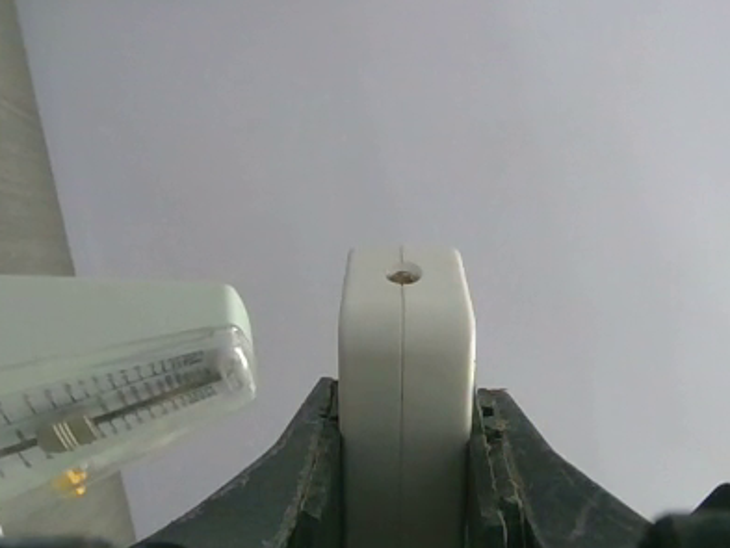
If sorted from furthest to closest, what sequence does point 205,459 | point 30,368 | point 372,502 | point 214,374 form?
point 205,459, point 214,374, point 30,368, point 372,502

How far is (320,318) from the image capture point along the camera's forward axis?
2.799 feet

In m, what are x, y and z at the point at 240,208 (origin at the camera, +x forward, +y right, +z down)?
(0.853, -0.127, -0.067)

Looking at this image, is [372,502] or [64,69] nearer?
[372,502]

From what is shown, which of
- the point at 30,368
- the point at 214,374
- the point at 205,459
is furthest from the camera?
the point at 205,459

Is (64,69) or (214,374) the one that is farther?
(64,69)

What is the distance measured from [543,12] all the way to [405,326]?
0.830 metres

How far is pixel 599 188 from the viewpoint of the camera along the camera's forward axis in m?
0.867

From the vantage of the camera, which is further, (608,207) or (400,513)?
(608,207)

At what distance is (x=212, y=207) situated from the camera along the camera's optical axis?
0.851 m

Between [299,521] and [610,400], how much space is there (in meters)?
0.833

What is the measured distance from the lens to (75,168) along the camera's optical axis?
0.842 meters

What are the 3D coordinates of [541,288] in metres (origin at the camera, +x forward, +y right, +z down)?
(0.863, 0.194, 0.016)

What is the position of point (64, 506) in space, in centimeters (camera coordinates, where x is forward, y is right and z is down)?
(63.6, -23.2, 18.0)

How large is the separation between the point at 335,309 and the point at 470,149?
0.225 m

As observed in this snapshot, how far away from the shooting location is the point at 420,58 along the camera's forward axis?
865mm

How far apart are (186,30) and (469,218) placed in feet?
1.157

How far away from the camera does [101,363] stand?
0.302 metres

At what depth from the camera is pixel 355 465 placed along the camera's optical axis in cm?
12.0

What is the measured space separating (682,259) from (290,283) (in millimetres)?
432

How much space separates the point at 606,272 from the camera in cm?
86.6

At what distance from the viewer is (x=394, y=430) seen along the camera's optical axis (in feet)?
0.387

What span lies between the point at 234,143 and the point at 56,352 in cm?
58.0
